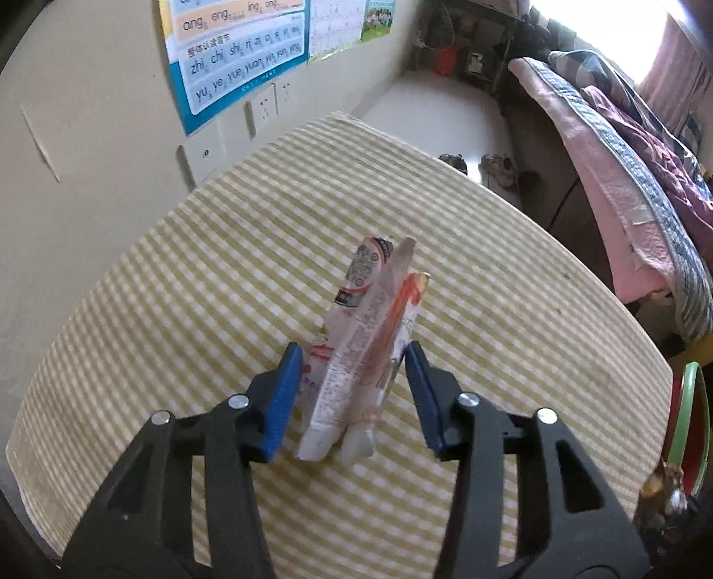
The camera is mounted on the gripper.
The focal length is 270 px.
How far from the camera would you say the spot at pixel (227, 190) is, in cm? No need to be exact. Maybe 19 centimeters.
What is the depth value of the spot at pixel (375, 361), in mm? 106 millimeters, roughly.
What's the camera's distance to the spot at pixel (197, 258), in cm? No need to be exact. Somewhere near 16 centimeters.
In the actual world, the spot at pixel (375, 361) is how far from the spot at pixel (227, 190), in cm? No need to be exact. My estimate is 17 centimeters.
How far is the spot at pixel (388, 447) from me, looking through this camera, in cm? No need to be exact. The depth is 12 centimeters.
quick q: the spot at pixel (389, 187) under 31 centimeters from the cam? Yes
